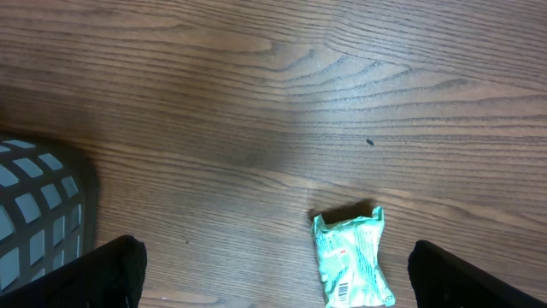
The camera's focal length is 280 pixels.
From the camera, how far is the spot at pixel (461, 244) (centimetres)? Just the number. 29.9
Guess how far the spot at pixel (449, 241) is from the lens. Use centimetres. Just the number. 29.9
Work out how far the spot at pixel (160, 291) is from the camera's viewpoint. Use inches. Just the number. 12.5
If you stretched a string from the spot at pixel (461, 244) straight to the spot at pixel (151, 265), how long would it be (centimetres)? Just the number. 34.4
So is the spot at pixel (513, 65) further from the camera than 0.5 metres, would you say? Nope.
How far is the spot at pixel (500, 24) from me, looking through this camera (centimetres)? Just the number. 24.6
